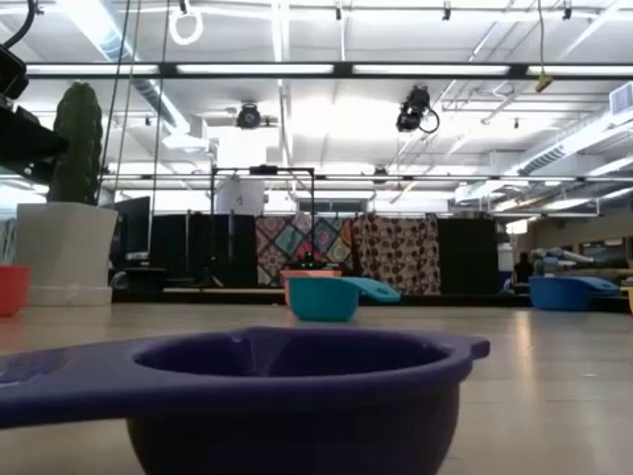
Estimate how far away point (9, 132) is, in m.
0.361
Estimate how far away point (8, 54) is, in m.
0.402
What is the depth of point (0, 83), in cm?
41.1
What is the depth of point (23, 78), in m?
0.435
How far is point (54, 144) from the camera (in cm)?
36.8
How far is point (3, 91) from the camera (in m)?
0.417
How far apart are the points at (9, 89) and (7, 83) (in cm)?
1.3
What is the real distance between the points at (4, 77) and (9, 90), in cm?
2.1
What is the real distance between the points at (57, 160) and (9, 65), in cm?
10.3
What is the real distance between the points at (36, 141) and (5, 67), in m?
0.106
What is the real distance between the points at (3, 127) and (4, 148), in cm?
1.7
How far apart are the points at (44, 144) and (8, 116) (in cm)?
3.7
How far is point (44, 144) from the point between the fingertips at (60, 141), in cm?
1.4
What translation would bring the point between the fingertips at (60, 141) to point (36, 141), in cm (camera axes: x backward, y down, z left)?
1.2, 0.3, 1.4
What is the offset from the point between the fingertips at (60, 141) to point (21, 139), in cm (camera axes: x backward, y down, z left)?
1.3, 0.1, 2.5
